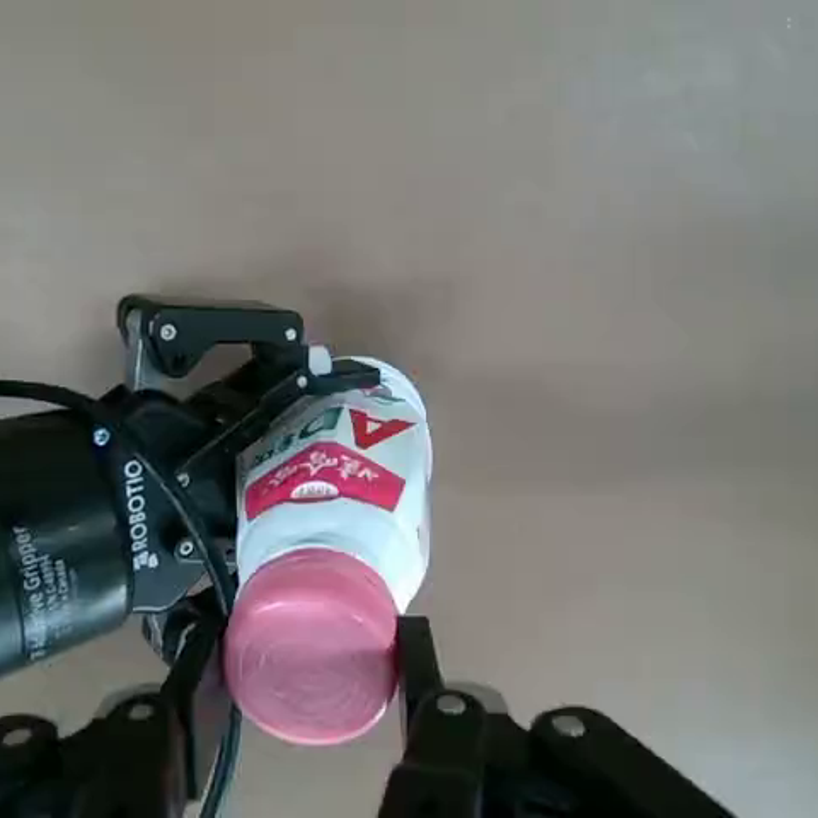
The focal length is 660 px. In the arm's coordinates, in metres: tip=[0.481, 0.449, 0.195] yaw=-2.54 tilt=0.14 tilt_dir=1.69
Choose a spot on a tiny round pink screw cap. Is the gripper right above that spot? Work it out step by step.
Tiny round pink screw cap: pixel (307, 643)
Where the gripper would land: (317, 642)
Error right in the picture ~ 0.000 m
Error up in the picture ~ 0.006 m
Picture right, in the arm's axes = (cos(yaw), sin(yaw)) = (cos(-2.54), sin(-2.54)) = (-0.824, -0.566)
Picture up, in the arm's axes = (-sin(yaw), cos(yaw)) = (0.566, -0.824)
Move = error right * picture right + error up * picture up = 0.000 * (-0.824, -0.566) + 0.006 * (0.566, -0.824) = (0.003, -0.005) m
Goal = tip + move = (0.481, 0.449) + (0.003, -0.005) = (0.484, 0.444) m
Length of the move = sqrt(0.003**2 + (-0.005)**2) = 0.006 m
Lined up (within 0.02 m)? 0.006 < 0.02, so yes
